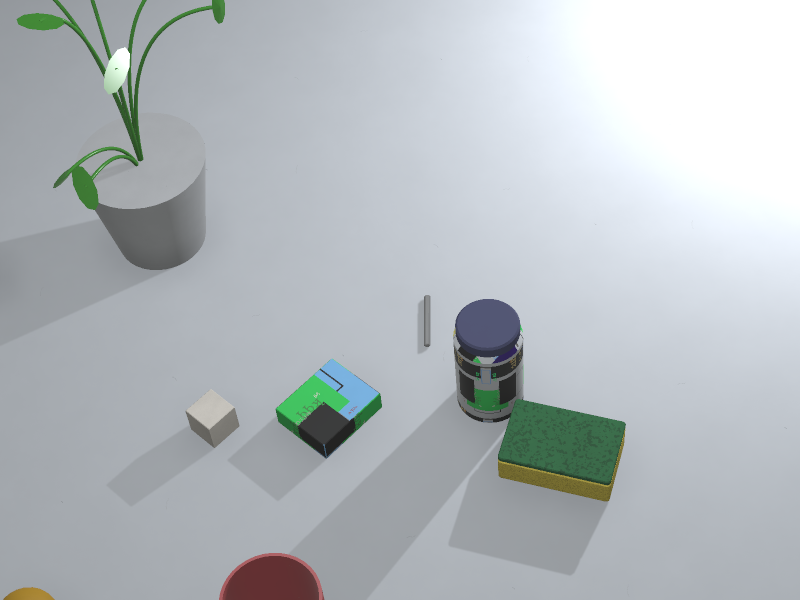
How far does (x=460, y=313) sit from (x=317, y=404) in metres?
0.185

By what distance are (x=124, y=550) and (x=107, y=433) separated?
142 mm

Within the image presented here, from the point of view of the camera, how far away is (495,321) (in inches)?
58.88

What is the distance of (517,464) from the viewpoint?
4.938ft

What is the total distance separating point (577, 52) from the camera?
190.4 centimetres

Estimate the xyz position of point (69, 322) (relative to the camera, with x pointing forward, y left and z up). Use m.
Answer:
(1.696, 0.363, -0.025)

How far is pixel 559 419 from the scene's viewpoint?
1.529 meters

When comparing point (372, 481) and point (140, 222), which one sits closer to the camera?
point (372, 481)

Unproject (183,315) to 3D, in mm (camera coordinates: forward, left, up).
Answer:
(1691, 237, -17)

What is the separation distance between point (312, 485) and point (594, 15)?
2.463 feet

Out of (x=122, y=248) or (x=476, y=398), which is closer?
(x=476, y=398)

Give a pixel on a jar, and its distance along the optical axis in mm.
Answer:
(488,360), 1489 mm

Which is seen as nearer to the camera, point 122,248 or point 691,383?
point 691,383

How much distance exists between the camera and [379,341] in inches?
65.00

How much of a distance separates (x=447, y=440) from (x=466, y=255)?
244mm

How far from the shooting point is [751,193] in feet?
5.721

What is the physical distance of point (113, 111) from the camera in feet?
6.219

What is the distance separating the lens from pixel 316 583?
1.355 m
